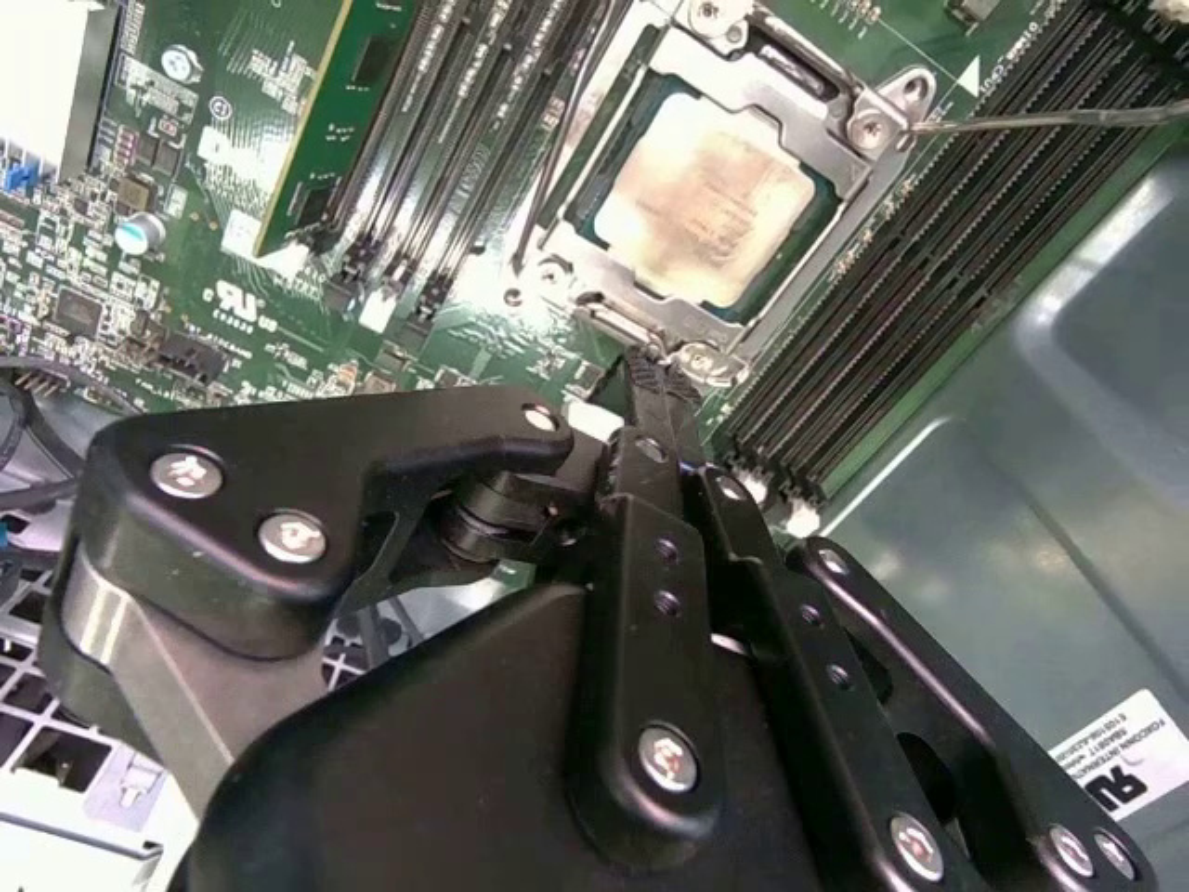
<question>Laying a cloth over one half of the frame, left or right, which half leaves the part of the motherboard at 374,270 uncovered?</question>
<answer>right</answer>
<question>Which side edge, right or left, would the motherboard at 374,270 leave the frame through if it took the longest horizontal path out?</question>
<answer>right</answer>
